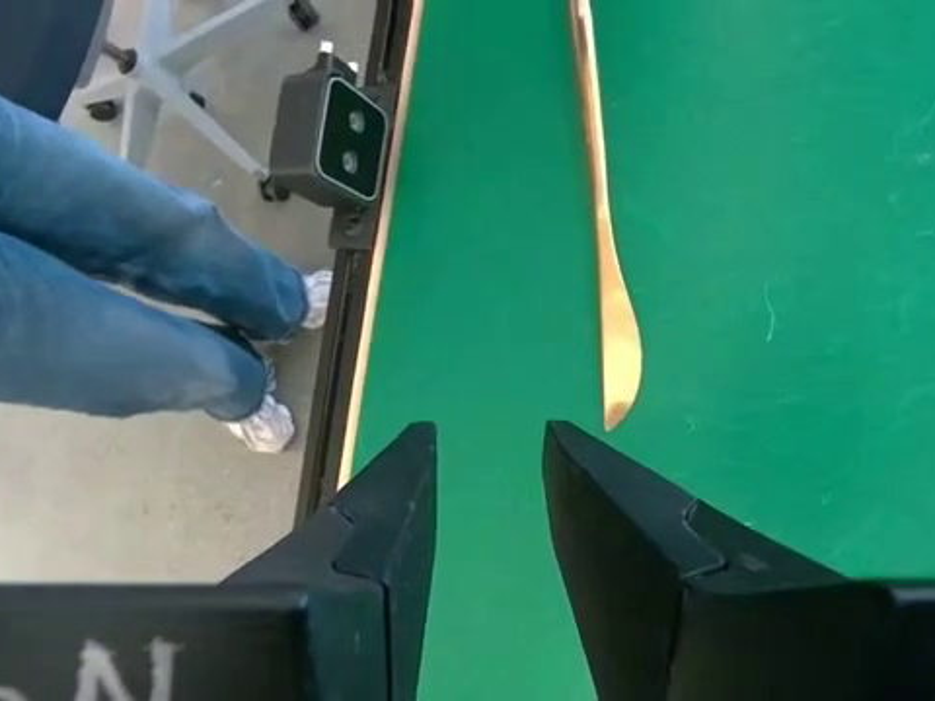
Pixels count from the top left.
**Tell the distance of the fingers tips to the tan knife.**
About 15.3 centimetres

